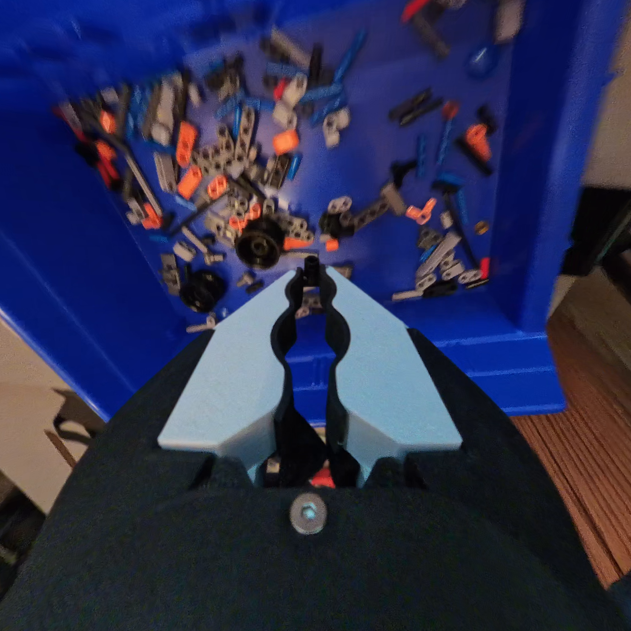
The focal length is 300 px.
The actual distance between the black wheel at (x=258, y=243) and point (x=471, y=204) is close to 14.4 centimeters.
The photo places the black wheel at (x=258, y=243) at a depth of 20.7 centimeters.
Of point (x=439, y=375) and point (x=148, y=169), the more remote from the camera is point (x=148, y=169).
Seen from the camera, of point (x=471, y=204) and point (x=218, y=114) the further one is point (x=471, y=204).
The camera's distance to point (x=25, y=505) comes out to 180.9 centimeters.
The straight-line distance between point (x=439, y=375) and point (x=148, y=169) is 22.0 centimeters.
